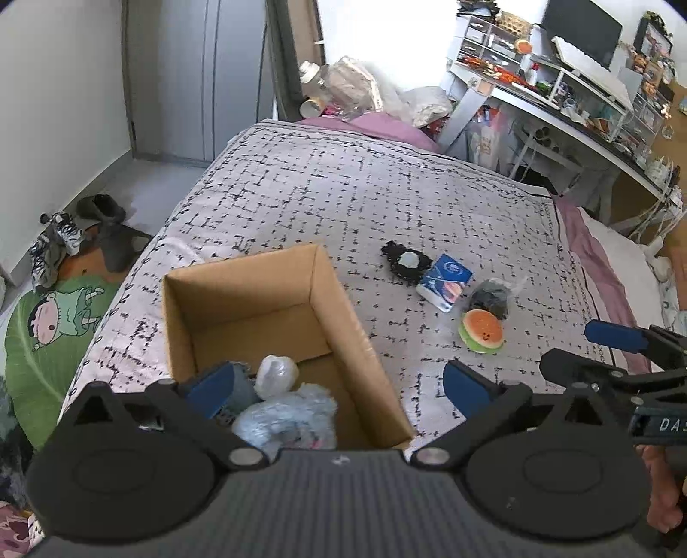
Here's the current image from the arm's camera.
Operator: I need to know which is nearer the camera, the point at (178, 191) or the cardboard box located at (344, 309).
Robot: cardboard box located at (344, 309)
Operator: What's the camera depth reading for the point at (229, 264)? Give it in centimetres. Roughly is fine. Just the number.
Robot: 28
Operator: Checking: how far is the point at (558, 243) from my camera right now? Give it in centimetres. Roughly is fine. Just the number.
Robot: 59
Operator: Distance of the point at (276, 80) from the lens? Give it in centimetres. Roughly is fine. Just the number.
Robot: 71
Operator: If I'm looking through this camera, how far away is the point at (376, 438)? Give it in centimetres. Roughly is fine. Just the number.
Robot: 26
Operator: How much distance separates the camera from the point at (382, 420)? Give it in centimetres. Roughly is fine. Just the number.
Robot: 25
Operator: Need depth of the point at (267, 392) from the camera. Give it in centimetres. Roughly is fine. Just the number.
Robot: 26
